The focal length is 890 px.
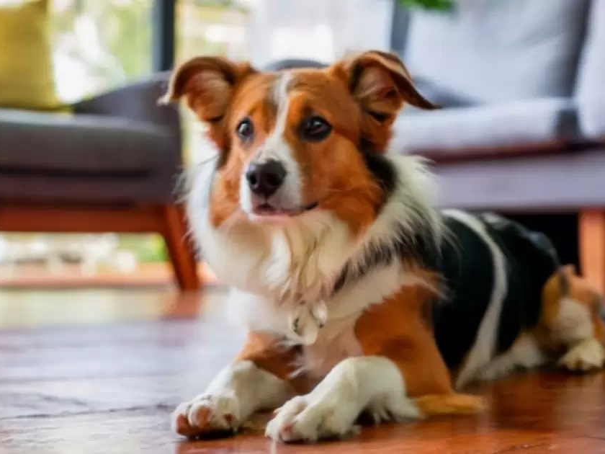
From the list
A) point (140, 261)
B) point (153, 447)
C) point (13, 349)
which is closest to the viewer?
point (153, 447)

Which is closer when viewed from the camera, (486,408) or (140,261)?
(486,408)

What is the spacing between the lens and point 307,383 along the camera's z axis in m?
1.64

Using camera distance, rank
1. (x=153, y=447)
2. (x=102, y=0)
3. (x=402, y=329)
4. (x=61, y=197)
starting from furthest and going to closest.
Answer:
(x=102, y=0), (x=61, y=197), (x=402, y=329), (x=153, y=447)

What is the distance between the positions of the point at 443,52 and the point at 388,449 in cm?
364

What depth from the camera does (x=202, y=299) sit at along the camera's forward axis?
402 centimetres

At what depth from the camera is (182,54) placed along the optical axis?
18.5 ft

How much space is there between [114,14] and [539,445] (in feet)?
14.4

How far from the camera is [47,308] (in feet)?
11.8

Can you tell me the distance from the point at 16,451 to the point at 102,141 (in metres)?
2.81

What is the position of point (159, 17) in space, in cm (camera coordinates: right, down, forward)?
(-90, -131, 556)

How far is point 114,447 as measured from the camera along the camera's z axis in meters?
1.24

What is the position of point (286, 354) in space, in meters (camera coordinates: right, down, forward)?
(-0.03, 0.24, 1.65)

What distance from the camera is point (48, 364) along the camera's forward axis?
6.80 feet

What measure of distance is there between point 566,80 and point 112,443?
337 centimetres

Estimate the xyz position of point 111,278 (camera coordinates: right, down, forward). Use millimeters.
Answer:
(-1194, 322, 5521)

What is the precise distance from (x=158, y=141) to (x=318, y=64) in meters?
2.10

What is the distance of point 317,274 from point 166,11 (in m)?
4.24

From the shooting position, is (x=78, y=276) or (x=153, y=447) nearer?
(x=153, y=447)

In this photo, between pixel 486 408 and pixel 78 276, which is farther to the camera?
pixel 78 276

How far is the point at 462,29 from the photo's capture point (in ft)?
14.9

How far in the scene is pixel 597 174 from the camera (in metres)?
3.60

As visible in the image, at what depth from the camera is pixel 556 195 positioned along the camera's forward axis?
373cm
